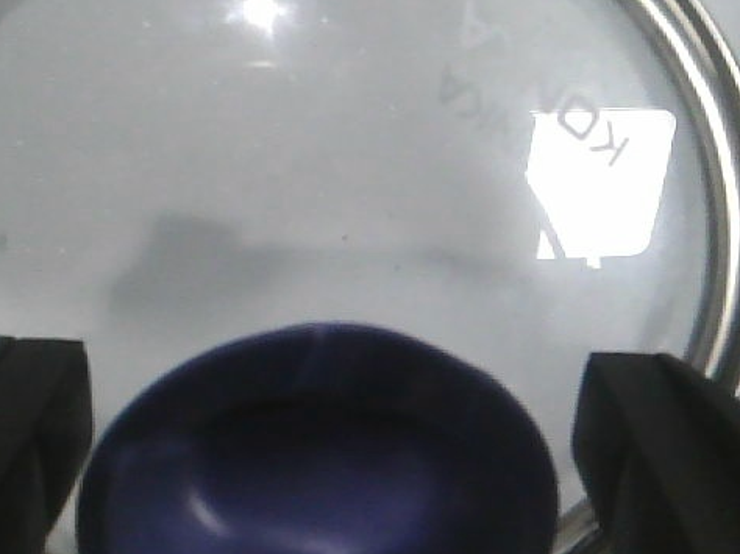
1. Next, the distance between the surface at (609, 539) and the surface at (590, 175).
I get 2.7in.
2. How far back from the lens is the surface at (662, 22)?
Approximately 5.1in.
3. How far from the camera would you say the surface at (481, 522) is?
Roughly 4.0in.
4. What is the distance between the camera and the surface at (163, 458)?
The depth is 3.7in.
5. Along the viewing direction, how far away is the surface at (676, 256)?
Depth: 6.0in.
